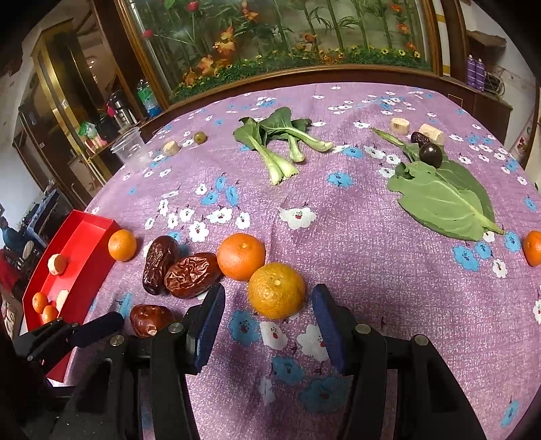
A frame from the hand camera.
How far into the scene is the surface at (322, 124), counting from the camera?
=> Measured from the camera, the surface at (322, 124) is 28 cm away.
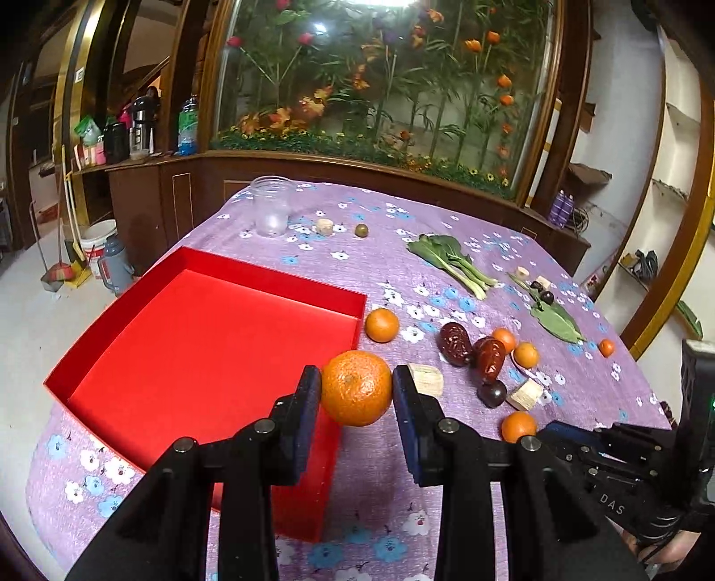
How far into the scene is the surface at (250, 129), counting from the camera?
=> Measured from the camera, the surface at (250, 129) is 113 cm away.
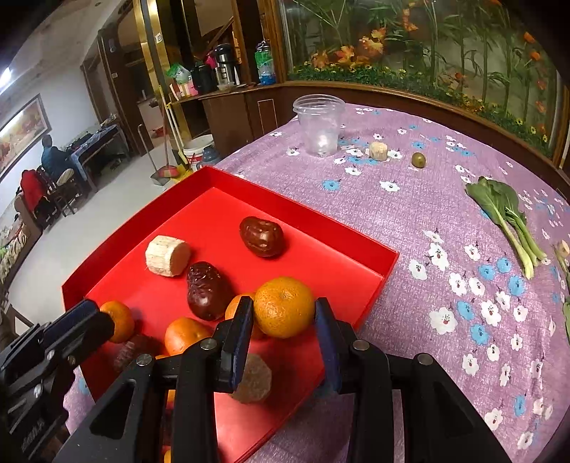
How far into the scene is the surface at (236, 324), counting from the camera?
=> Measured from the camera, the surface at (236, 324) is 9 cm away.
